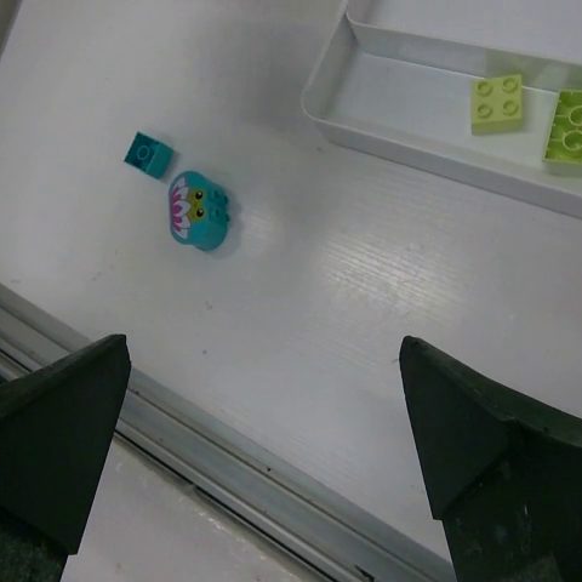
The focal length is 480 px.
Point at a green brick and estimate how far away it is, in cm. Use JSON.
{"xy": [497, 97], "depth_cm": 31.9}
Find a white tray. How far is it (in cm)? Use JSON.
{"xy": [387, 91], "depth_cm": 36.9}
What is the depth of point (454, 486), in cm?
10.4
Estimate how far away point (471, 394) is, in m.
0.097
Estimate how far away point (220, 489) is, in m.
0.400
